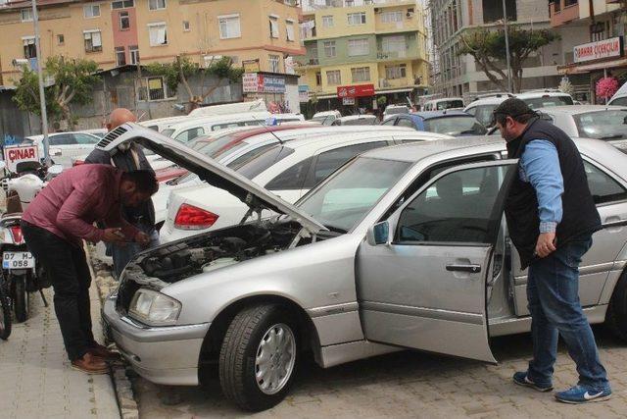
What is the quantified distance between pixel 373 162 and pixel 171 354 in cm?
222

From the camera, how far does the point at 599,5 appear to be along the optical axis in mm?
40938

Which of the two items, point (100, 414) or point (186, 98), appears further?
point (186, 98)

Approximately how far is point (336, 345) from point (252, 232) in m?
1.30

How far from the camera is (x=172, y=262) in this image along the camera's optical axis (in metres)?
5.48

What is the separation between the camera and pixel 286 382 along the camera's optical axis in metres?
4.93

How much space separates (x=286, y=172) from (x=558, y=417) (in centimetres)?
418

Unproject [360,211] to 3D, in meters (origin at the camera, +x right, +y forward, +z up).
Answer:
(0.33, 5.37, -0.01)

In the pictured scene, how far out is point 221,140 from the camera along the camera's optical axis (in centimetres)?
1232

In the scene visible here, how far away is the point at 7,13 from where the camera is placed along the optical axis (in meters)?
56.4

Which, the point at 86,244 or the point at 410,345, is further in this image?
the point at 86,244

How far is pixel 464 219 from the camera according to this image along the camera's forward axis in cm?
495

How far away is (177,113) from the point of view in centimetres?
4788

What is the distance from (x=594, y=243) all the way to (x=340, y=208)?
5.97ft

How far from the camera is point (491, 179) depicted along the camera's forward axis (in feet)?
16.7

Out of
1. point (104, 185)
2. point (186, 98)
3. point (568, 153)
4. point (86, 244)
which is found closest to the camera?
point (568, 153)

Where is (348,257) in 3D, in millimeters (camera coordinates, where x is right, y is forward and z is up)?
(229, 4961, -316)

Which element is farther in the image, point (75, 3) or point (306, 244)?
point (75, 3)

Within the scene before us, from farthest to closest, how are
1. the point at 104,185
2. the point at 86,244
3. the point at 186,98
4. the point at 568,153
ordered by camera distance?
the point at 186,98
the point at 86,244
the point at 104,185
the point at 568,153

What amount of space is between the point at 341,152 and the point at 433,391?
11.5 feet

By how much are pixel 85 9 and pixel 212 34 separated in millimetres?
10177

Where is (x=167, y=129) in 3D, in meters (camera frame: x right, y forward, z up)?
(-3.61, 18.61, 1.98)

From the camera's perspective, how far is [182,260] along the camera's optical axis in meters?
5.48
